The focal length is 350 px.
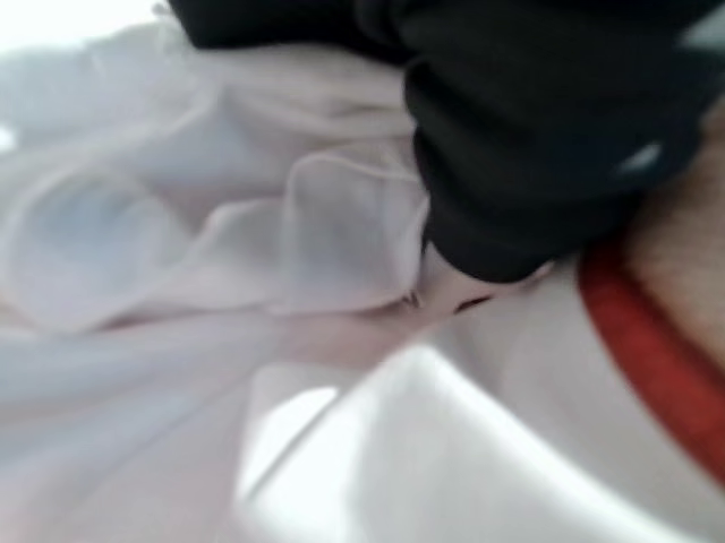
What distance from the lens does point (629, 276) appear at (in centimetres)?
7.3

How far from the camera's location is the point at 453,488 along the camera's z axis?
0.082 m

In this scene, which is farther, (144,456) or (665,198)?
(144,456)

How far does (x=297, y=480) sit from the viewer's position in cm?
8.6

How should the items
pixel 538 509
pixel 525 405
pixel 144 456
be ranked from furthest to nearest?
pixel 144 456 → pixel 525 405 → pixel 538 509

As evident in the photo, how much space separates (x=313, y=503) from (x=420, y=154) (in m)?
0.084

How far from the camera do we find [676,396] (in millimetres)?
82

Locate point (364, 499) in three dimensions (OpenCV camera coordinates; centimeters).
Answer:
(-0.2, 5.8, 9.9)

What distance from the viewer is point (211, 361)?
4.44 inches

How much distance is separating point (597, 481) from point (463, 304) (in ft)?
0.172

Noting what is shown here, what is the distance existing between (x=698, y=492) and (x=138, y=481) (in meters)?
0.135

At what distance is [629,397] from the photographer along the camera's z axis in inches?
3.48

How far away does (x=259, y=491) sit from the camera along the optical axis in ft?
0.264

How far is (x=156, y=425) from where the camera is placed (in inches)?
4.32

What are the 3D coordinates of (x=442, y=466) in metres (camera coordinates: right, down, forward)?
(0.020, 0.050, 0.102)

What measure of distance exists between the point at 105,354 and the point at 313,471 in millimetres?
76

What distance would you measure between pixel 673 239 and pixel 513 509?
0.227 ft

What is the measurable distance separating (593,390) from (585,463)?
1.7 cm

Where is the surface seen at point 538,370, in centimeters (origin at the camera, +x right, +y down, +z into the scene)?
(3.9, 1.8, 8.3)

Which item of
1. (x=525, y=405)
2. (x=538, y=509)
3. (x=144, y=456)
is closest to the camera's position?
(x=538, y=509)

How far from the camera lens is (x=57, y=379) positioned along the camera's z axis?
11.1 centimetres

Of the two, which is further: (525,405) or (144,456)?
(144,456)
